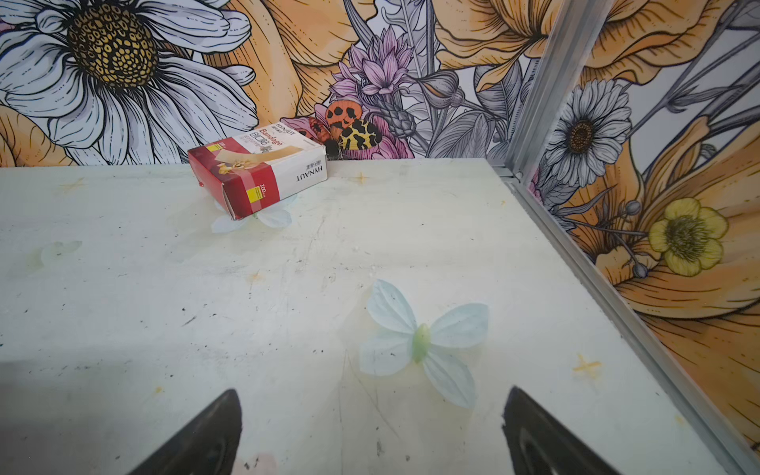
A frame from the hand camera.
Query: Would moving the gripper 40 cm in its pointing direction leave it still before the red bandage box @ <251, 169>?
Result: no
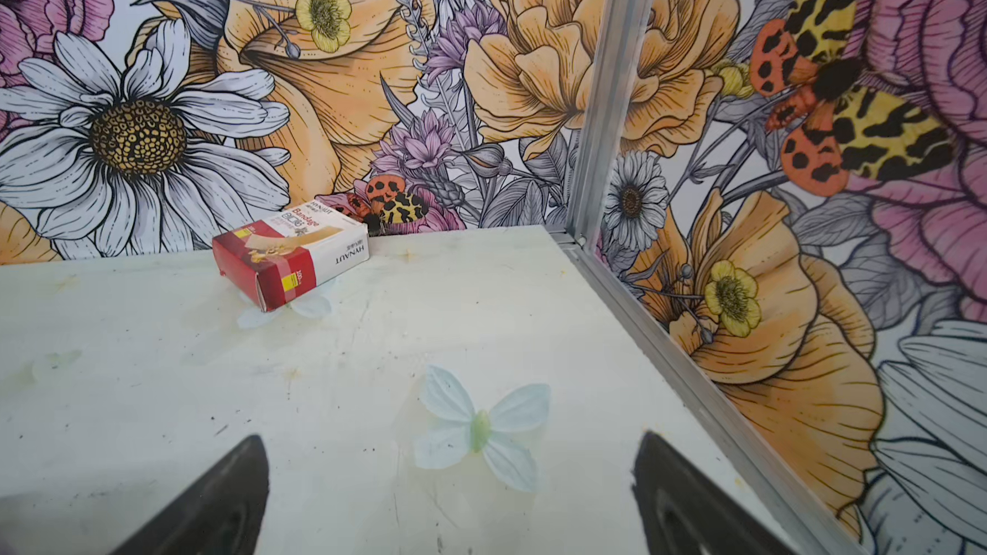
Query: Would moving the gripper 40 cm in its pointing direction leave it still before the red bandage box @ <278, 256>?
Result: no
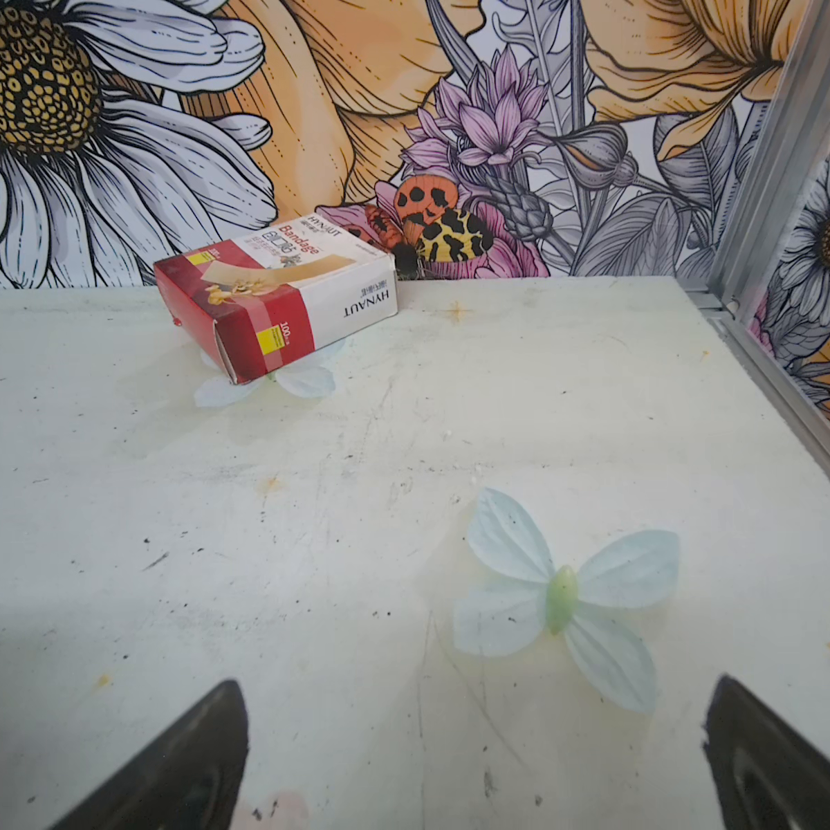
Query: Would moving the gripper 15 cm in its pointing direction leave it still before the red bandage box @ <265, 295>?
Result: yes
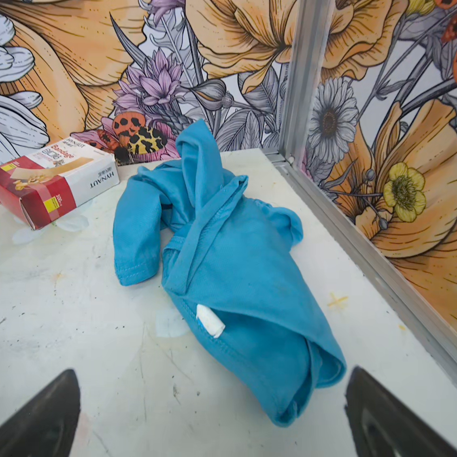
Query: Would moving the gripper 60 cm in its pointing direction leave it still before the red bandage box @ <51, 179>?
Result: no
